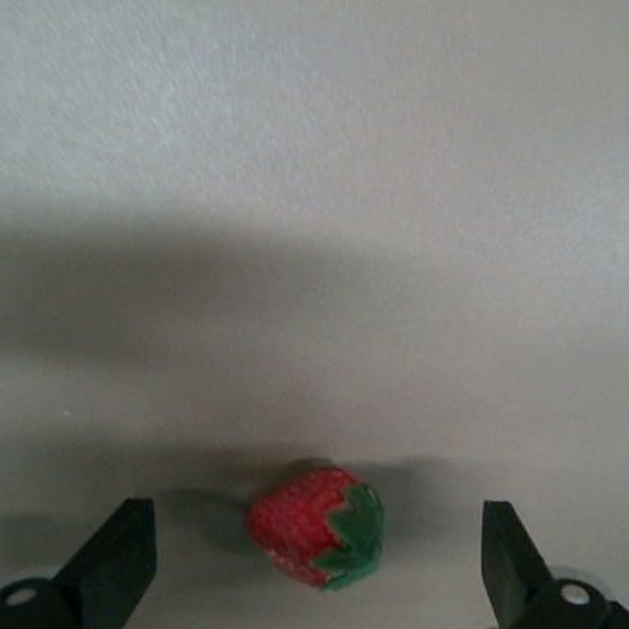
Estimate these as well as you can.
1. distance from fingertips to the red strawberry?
0.020 meters.
